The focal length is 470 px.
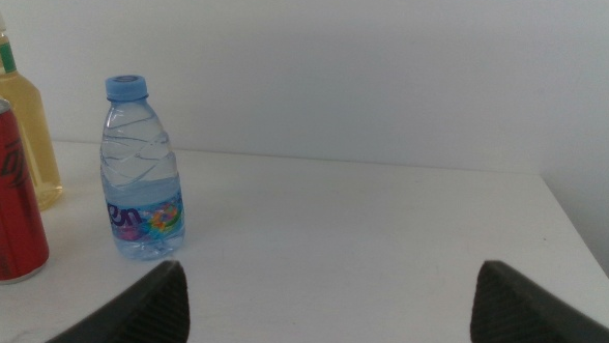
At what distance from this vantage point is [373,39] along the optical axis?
582mm

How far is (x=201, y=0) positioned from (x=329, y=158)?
0.266m

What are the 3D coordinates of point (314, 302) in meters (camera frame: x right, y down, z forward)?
(0.008, 0.110, 0.393)

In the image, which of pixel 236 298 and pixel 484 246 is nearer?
pixel 236 298

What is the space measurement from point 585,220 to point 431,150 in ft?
0.772

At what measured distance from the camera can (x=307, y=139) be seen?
25.69 inches

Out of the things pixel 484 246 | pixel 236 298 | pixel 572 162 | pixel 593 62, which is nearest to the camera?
pixel 236 298

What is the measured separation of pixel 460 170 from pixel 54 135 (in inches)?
23.53

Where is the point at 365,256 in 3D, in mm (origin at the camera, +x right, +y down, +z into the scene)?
(59, 83, 455)

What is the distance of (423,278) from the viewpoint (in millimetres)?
427

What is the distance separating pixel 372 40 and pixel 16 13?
1.567 ft

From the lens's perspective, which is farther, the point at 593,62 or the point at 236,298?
the point at 593,62

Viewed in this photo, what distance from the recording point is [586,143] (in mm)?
605

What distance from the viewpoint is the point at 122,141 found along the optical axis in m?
0.390

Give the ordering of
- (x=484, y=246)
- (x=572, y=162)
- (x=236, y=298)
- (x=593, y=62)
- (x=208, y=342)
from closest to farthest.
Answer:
(x=208, y=342) < (x=236, y=298) < (x=484, y=246) < (x=593, y=62) < (x=572, y=162)

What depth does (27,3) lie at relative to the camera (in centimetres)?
62.0

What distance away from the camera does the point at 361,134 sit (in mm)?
639

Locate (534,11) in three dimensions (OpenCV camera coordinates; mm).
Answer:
(266, -184, 546)

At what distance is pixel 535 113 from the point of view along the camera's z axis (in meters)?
0.596

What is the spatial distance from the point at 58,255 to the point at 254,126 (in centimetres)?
30.2

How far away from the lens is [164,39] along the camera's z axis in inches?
24.29

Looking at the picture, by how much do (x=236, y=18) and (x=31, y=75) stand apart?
0.318 metres

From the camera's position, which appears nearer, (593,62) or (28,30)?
(593,62)
